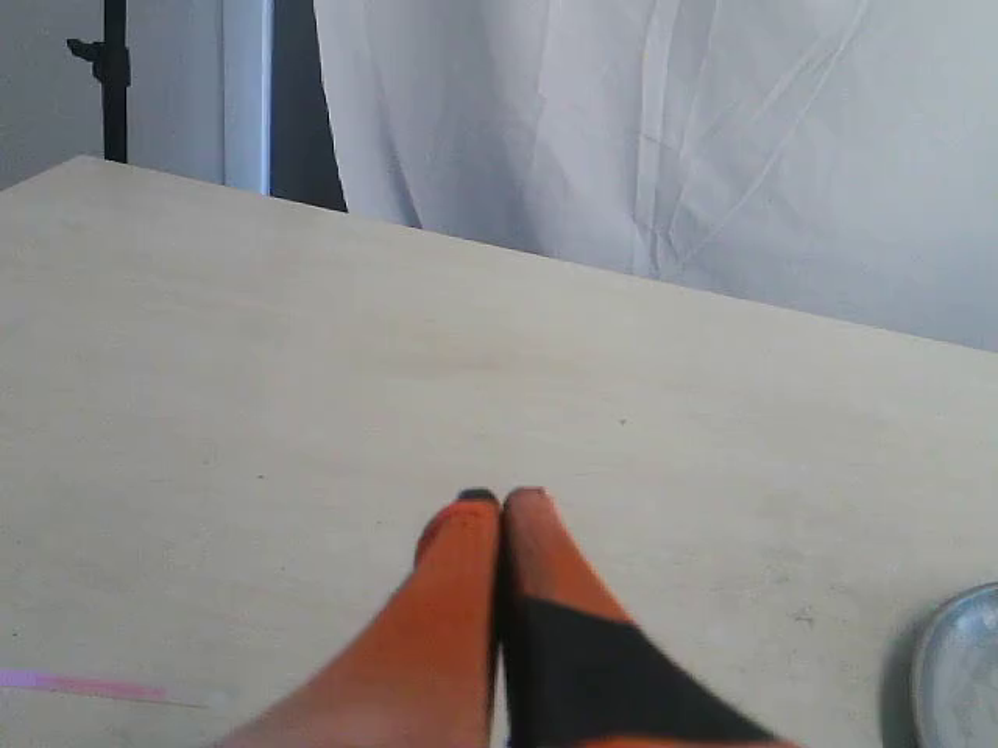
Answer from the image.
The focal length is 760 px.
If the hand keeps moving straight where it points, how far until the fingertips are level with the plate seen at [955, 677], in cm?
about 16.4 cm
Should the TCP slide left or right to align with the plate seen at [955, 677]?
right
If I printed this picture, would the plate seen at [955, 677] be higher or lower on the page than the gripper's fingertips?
lower
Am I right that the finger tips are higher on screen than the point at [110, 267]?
no
